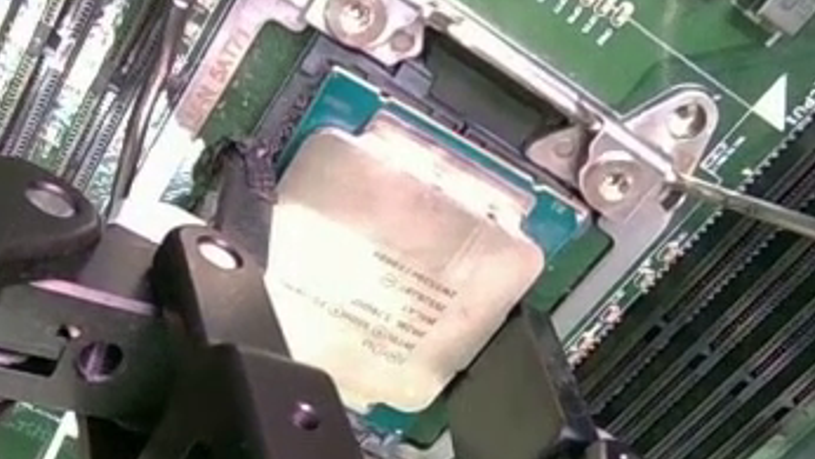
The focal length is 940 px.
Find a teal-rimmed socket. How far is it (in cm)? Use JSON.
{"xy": [491, 170], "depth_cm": 14.1}
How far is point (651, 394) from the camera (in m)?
0.167
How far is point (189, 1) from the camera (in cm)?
13.2
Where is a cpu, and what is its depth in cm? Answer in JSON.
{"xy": [401, 262], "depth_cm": 14.8}
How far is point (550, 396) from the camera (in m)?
0.133
